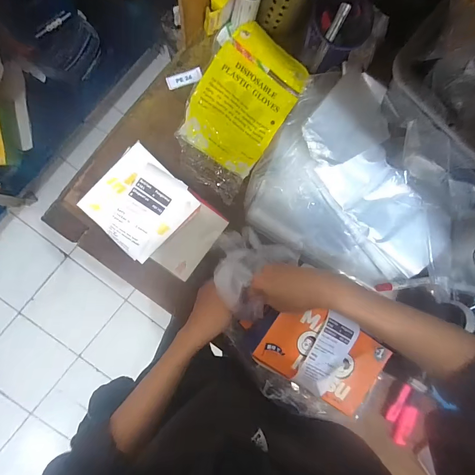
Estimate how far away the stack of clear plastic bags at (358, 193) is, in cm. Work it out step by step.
Edge pixels: (354, 69), (354, 280)
Physical size ≈ 35.8 cm
Size in pixels = 280 - 69 = 211 px
Focal length ≈ 300 px
Distance from the camera = focal length · physical size / size in pixels = 300 · 35.8 / 211 = 50.9 cm
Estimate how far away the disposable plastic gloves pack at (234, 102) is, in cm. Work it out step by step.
Edge pixels: (278, 45), (193, 176)
Physical size ≈ 25.3 cm
Size in pixels = √((278 - 193)² + (176 - 45)²) = 156 px
Distance from the camera = focal length · physical size / size in pixels = 300 · 25.3 / 156 = 48.7 cm
